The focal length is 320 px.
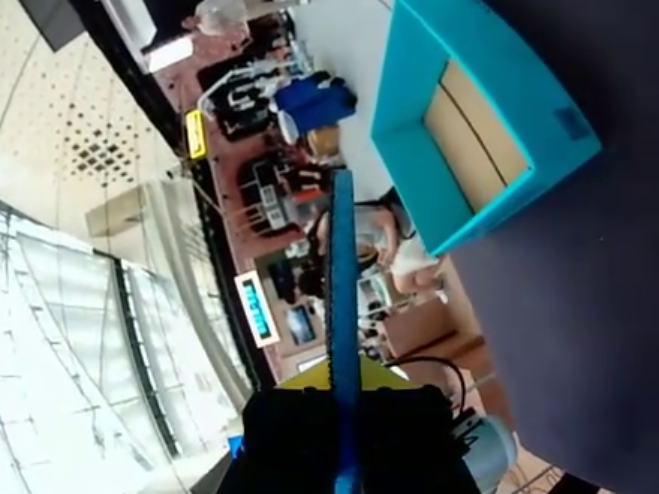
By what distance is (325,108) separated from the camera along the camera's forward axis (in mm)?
3206

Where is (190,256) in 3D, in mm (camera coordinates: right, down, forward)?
(-3120, 227, 6631)

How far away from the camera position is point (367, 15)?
2.083m

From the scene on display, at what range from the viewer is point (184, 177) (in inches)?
259.07

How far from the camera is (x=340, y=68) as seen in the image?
323.5 cm

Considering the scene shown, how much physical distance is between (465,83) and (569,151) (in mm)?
278

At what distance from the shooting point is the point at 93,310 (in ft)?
14.922

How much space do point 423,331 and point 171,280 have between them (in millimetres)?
5168

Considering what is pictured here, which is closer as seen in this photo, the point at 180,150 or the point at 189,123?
the point at 189,123

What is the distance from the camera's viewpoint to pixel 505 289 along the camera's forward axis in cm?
59.3

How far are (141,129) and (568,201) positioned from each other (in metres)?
7.091

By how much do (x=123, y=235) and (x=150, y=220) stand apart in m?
0.685

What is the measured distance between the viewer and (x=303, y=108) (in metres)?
3.142

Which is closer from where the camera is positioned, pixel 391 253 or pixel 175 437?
pixel 391 253

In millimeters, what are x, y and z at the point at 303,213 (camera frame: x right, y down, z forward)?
(-451, -576, 5390)

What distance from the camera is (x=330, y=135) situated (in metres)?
4.436

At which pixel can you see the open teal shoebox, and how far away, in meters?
[545, 113], 0.257 meters

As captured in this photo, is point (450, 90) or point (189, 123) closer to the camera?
point (450, 90)
